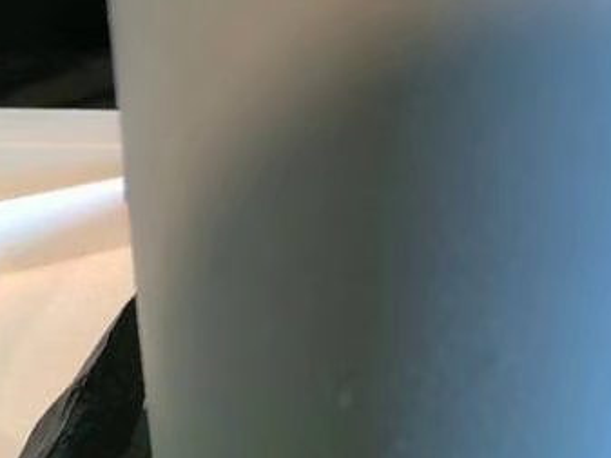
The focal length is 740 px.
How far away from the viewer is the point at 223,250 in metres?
0.056

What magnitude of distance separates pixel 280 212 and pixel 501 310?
0.057 feet

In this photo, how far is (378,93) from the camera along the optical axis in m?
0.049

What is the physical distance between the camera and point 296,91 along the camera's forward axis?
0.050 m

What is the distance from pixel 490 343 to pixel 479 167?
0.013m

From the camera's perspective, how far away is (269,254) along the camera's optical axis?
54 mm

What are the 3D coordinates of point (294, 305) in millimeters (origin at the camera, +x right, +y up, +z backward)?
(-1, -6, -55)

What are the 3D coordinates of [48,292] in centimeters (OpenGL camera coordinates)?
(-9.8, -2.4, -28.2)

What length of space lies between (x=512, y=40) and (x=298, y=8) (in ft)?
0.046

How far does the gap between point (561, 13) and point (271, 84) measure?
2.0cm

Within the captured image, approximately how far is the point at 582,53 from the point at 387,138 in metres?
0.014

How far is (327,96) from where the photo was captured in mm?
50

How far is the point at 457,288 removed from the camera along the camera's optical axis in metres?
0.053

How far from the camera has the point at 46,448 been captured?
6.5cm

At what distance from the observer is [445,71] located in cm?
4.8

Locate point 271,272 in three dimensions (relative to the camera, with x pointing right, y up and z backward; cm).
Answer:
(-0.3, -0.3, -5.5)

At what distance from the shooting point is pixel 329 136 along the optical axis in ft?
0.166
